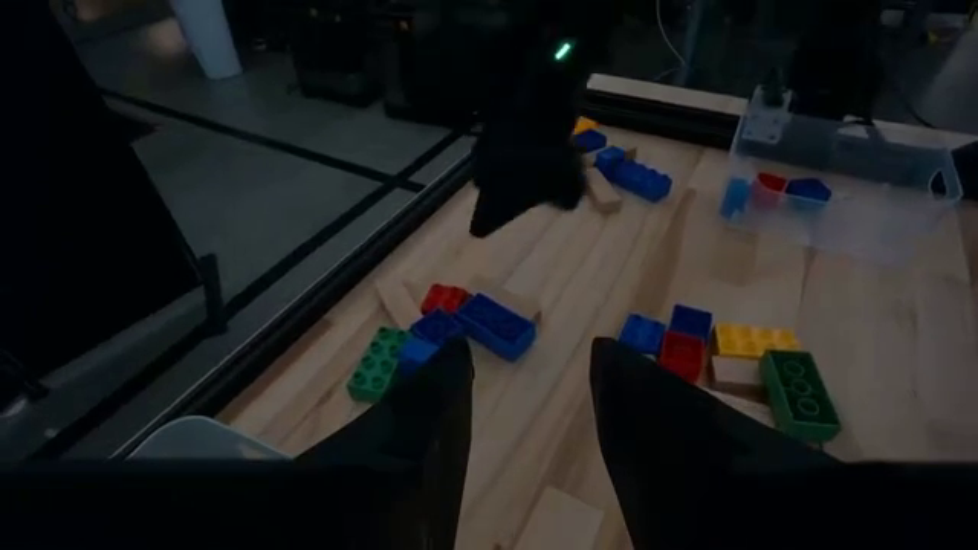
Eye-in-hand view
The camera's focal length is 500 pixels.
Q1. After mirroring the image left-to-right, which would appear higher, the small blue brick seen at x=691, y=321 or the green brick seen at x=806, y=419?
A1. The small blue brick.

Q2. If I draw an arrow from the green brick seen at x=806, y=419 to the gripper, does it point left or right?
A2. Left.

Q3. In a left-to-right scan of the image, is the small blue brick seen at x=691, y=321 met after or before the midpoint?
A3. After.

